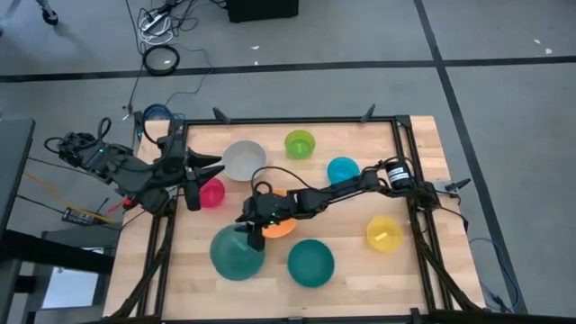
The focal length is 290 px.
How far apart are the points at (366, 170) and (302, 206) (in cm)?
19.5
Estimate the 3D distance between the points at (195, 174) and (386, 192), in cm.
45.9
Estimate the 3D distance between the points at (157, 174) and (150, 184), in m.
0.025
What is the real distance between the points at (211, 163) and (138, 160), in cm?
18.3
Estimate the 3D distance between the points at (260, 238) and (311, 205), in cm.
18.0
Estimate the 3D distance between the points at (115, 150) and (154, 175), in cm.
8.9
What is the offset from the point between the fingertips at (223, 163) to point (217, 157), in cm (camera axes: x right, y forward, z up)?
-1.5, 0.0, 1.5
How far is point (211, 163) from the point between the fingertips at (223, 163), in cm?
3.1
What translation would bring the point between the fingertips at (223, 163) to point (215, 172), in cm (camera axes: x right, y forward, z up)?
-1.3, -2.4, -2.0
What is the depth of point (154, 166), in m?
0.595
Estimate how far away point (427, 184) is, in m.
0.912
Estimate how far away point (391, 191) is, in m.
0.708
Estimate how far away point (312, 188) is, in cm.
78.3
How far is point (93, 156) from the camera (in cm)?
57.2
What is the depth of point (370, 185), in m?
0.701
